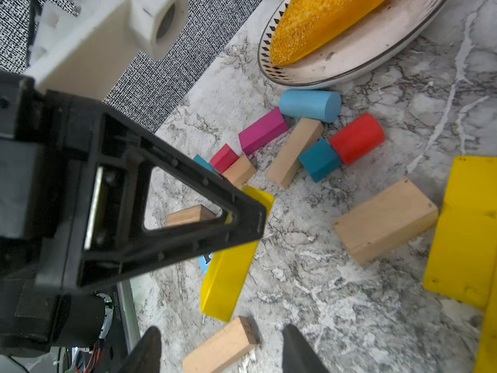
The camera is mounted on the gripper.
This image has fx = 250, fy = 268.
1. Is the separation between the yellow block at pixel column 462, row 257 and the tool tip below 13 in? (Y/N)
Y.
